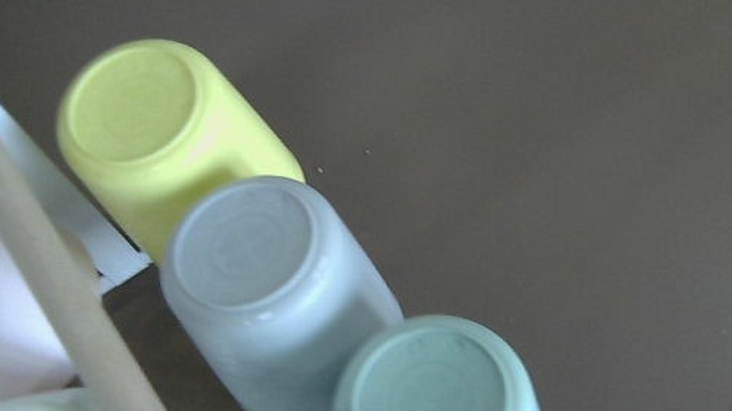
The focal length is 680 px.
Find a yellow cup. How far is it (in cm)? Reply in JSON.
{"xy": [155, 129], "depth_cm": 21.2}
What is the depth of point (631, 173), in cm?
39.4
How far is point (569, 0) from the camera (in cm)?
43.8
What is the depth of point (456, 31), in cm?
42.8
